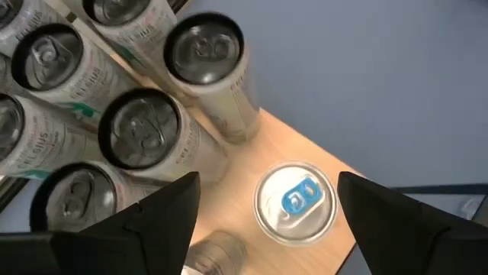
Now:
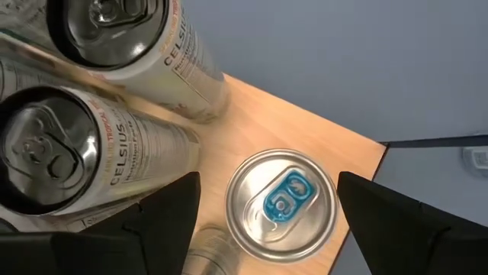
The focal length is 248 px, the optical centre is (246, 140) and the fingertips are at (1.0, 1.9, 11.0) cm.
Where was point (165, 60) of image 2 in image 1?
[231, 86]
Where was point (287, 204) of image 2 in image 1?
[299, 201]
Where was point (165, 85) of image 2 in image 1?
[222, 104]
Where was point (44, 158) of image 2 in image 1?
[141, 134]
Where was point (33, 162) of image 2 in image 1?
[133, 135]
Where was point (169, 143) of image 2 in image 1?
[212, 148]
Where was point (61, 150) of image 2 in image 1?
[152, 131]
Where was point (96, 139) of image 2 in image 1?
[177, 128]
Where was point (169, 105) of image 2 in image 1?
[218, 119]
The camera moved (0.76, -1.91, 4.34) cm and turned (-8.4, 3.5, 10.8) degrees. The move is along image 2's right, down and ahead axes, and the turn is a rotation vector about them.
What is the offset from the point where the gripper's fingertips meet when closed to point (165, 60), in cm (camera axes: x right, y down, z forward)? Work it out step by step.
Match in image 1: (231, 86)
Lens distortion: small
Corrected for the turn = (231, 86) rotated by (8.4, -3.5, -10.8) degrees = (201, 52)
Shift in x = 201 - 165 = 36 px
Pixels from centre = 201 - 246 = -45 px
Depth = (focal length * move right - pixels from centre * move ahead) / shift = (248 * 0.76 - (-45) * 4.34) / 36 = (188.48 - (-195.3)) / 36 = 383.78 / 36 = 10.7 cm
Right of the camera = (x - centre x) * depth / focal length = (165 - 246) * 10.7 / 248 = -3.5 cm
Down from the camera = (y - centre y) * depth / focal length = (60 - 140) * 10.7 / 248 = -3.5 cm
From the fingertips = (right, down, depth) - fingertips = (-3.5, -3.5, 10.7) - (1.0, 1.9, 11.0) = (-4.5, -5.4, -0.3) cm
If I closed now, would that point be between the fingertips? no
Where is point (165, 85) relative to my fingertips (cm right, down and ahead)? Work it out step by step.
Match in image 1: (222, 104)
Lens distortion: small
Corrected for the turn = (222, 104) rotated by (8.4, -3.5, -10.8) degrees = (196, 72)
Shift in x = 196 - 165 = 31 px
Pixels from centre = 196 - 246 = -50 px
Depth = (focal length * move right - pixels from centre * move ahead) / shift = (248 * 0.76 - (-50) * 4.34) / 31 = (188.48 - (-217)) / 31 = 405.48 / 31 = 13.1 cm
Right of the camera = (x - centre x) * depth / focal length = (165 - 246) * 13.1 / 248 = -4.3 cm
Down from the camera = (y - centre y) * depth / focal length = (85 - 140) * 13.1 / 248 = -2.9 cm
From the fingertips = (right, down, depth) - fingertips = (-4.3, -2.9, 13.1) - (1.0, 1.9, 11.0) = (-5.3, -4.8, 2.1) cm
If I closed now, would that point be between the fingertips? no
